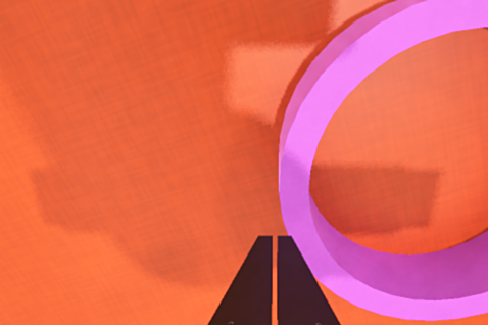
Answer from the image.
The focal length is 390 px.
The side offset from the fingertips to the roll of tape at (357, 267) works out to 1.0 in to the right.
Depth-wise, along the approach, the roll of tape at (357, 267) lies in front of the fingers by 0.8 in.
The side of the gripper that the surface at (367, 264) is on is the right.
